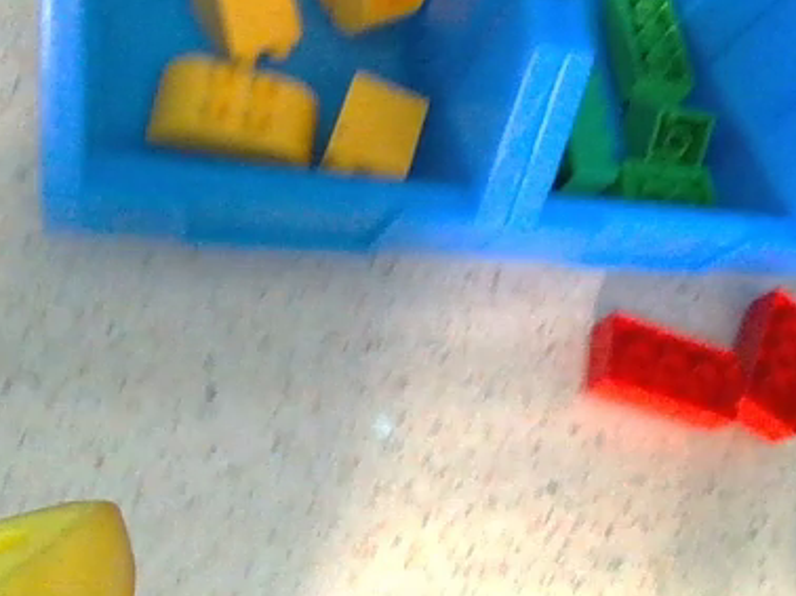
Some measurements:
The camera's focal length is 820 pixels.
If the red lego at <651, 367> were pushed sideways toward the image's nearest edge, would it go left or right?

right

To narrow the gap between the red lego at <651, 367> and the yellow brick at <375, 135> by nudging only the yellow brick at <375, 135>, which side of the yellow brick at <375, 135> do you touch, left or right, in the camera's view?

left

